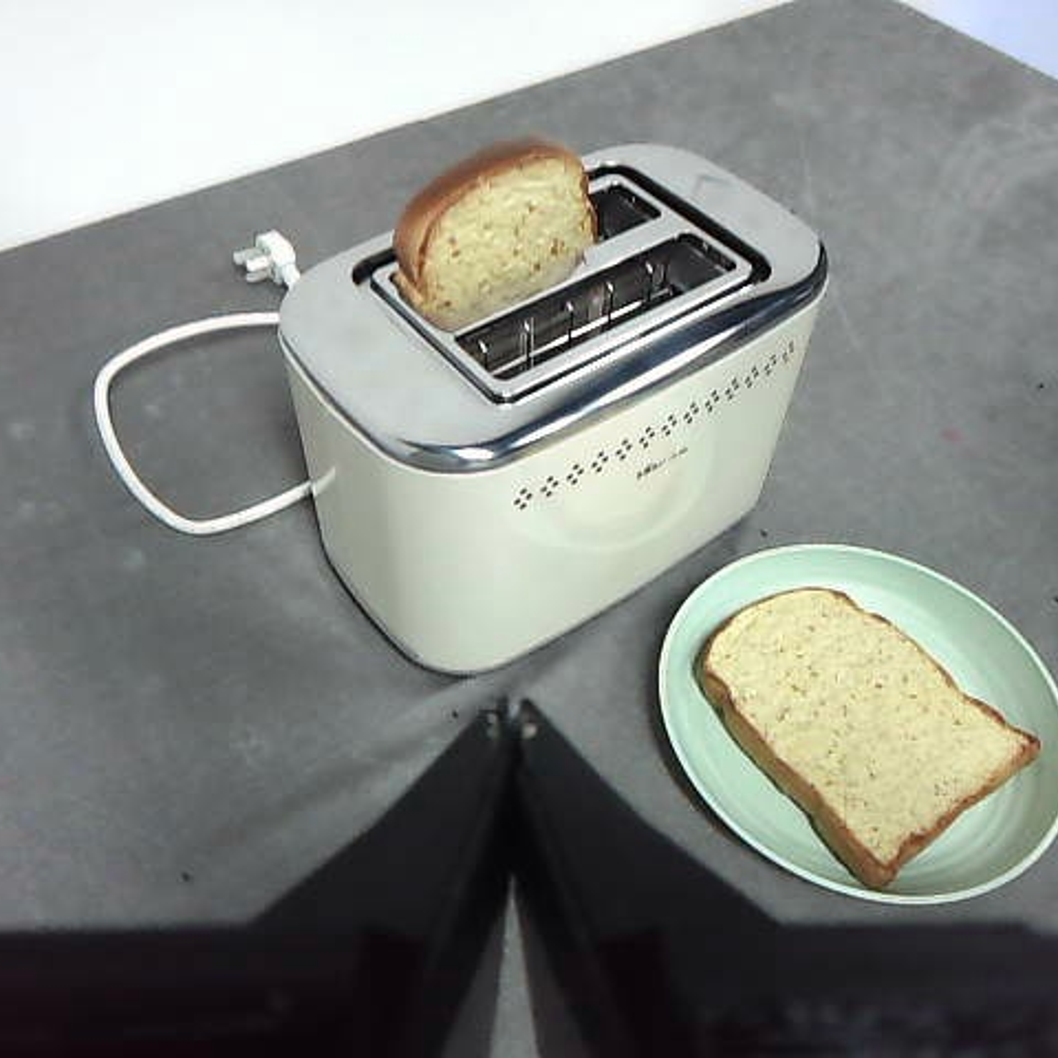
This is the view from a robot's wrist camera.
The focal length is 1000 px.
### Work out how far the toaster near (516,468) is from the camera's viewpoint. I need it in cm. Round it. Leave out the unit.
40

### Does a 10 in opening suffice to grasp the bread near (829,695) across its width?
Yes.

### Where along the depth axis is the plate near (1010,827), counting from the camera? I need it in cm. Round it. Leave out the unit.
48

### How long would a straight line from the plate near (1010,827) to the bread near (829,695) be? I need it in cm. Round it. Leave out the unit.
10

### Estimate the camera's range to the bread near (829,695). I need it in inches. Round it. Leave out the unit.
20

